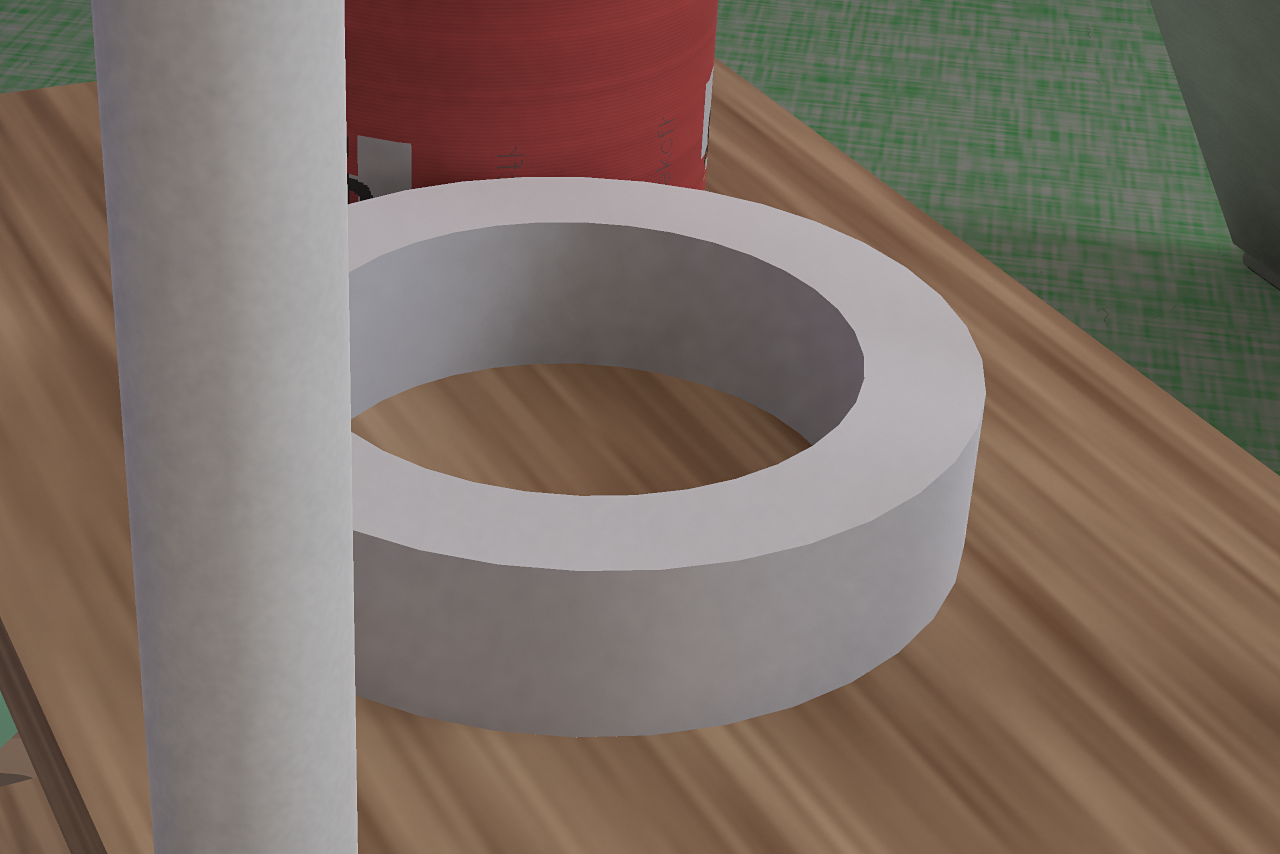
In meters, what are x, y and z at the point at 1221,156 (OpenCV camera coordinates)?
(0.193, -0.090, 0.770)

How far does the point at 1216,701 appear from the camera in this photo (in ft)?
0.953

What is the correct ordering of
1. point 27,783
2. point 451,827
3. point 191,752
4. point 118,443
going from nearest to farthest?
point 191,752 → point 451,827 → point 118,443 → point 27,783

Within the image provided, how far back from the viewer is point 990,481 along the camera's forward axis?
1.093 feet

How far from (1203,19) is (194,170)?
608 mm

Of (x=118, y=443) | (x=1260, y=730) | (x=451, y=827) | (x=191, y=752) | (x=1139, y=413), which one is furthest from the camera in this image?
(x=1139, y=413)

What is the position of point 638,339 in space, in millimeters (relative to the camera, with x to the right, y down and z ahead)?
(0, -13, 354)

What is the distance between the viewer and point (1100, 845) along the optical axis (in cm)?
26.6

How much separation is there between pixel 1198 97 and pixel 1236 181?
3.4 cm

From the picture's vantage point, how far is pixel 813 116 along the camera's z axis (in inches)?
35.74

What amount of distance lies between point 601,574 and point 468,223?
0.092 metres

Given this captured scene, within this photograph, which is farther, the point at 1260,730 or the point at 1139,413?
the point at 1139,413

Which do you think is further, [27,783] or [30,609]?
[27,783]

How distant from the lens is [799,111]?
2.990ft

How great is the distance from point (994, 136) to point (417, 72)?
0.580m

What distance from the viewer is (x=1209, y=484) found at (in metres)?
0.335

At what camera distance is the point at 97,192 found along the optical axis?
0.401m

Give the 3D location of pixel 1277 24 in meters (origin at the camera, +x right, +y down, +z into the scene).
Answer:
(0.184, -0.116, 0.669)

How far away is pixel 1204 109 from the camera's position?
0.758 metres

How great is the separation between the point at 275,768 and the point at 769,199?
0.249m

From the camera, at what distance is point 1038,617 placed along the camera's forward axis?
30.4 centimetres

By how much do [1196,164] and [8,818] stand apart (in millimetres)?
550

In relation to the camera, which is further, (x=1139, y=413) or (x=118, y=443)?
(x=1139, y=413)
